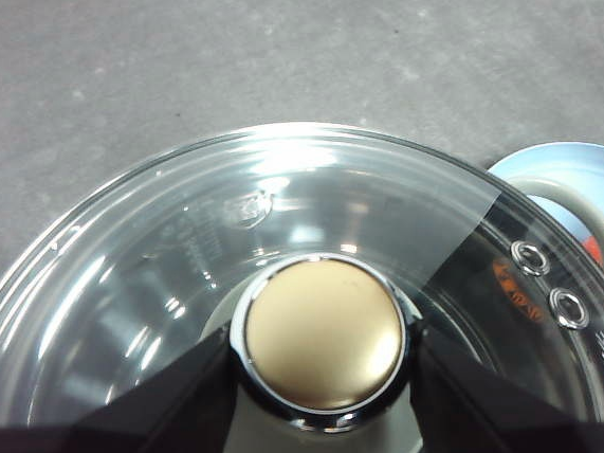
> Pixel x=345, y=379 — depth? Report lengths in m. Roughly is fine. Just the number.
0.10
> camera to the pale round knob seen at x=324, y=333 distance pls
Report lengths in m. Roughly is fine. Just the number.
0.11
> Pick the nearer of pixel x=193, y=170 and pixel x=482, y=102.
pixel x=193, y=170
> Hey, which is nearer the camera, pixel x=551, y=414 or pixel x=275, y=4?
pixel x=551, y=414
> What is the direct line distance between pixel x=482, y=102 and the pale round knob seen at x=324, y=333? Report lengths in m. Roughly is fine. Just the number.
0.37
> What distance separates pixel x=597, y=38 from the camera? Report lengths in m. Roughly is fine. Just the number.
0.46
> If you stretched a string from pixel x=275, y=4 straight to pixel x=464, y=7, how long would it be? Report lengths in m. Roughly is fine. Just the number.
0.19
> Give me the depth of pixel x=464, y=7. Report lengths in m. Roughly is fine. Just the number.
0.48
